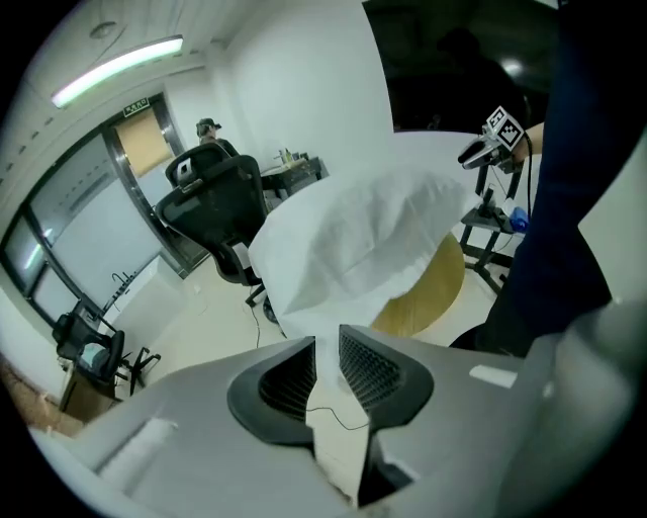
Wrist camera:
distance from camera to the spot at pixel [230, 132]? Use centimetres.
148cm
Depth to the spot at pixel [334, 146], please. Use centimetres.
123cm
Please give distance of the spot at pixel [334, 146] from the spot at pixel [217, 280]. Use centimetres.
201cm
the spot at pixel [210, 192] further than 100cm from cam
no
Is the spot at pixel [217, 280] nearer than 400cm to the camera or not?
yes
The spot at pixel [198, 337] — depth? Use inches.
44in
